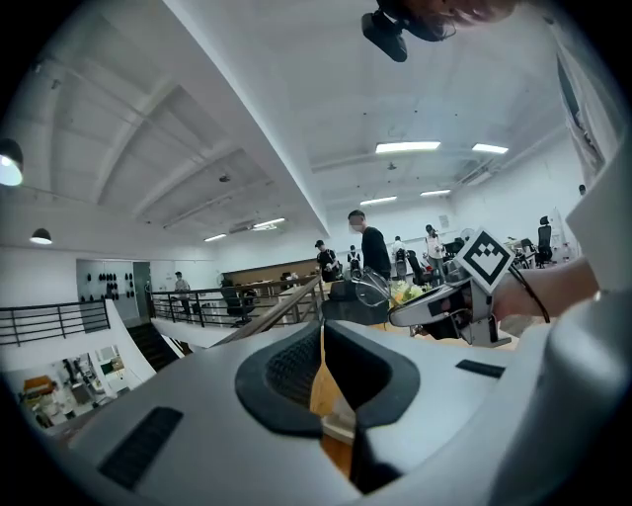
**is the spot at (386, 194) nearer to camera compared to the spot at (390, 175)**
No

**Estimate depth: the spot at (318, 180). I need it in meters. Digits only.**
3.81

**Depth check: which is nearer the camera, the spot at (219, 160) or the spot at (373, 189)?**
spot at (219, 160)

